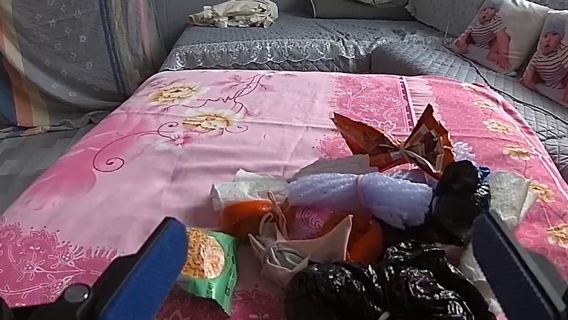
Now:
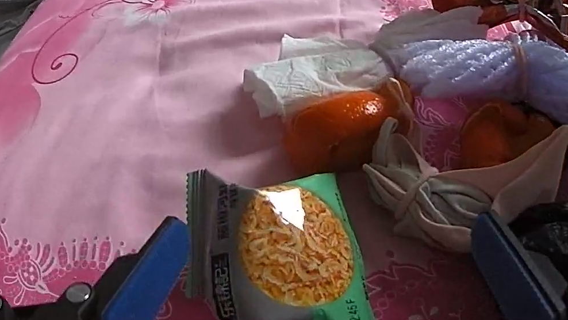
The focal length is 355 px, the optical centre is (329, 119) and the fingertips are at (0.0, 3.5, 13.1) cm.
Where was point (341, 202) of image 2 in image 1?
[231, 248]
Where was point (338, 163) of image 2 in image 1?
[241, 234]
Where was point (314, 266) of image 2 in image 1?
[198, 262]
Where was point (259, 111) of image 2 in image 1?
[214, 207]
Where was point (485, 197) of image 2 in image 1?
[303, 254]
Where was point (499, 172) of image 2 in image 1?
[314, 242]
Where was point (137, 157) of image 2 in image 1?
[143, 218]
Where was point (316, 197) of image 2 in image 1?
[215, 240]
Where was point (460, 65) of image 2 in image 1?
[309, 185]
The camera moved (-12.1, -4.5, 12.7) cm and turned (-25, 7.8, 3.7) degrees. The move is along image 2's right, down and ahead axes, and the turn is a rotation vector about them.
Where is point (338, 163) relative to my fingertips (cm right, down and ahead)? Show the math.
Match in image 1: (241, 234)
Lens distortion: small
Without the rotation = (241, 234) rotated by (25, -7.8, -3.7) degrees = (195, 83)
Parallax in x = 195 - 338 = -143 px
Pixels from centre = 195 - 329 = -134 px
Depth = (focal length × move right - pixels from centre × move ahead) / parallax = (355 × (-12.1) - (-134) × 12.7) / (-143) = (-4295.5 - (-1701.8)) / (-143) = -2593.7 / (-143) = 18.1 cm
Right of the camera = (x - centre x) × depth / focal length = (338 - 329) × 18.1 / 355 = 0.5 cm
Down from the camera = (y - centre y) × depth / focal length = (163 - 119) × 18.1 / 355 = 2.2 cm
From the fingertips = (right, down, depth) - fingertips = (0.5, 2.2, 18.1) - (0.0, 3.5, 13.1) = (0.5, -1.3, 5.0) cm
Between the fingers? no
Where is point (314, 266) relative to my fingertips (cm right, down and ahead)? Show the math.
Match in image 1: (198, 262)
Lens distortion: too large to triangulate
Estimated depth ≈ 11.8 cm
Right of the camera ≈ -0.5 cm
Down from the camera ≈ 5.2 cm
From the fingertips = (right, down, depth) - fingertips = (-0.5, 5.2, 11.8) - (0.0, 3.5, 13.1) = (-0.5, 1.7, -1.3) cm
Between the fingers? maybe
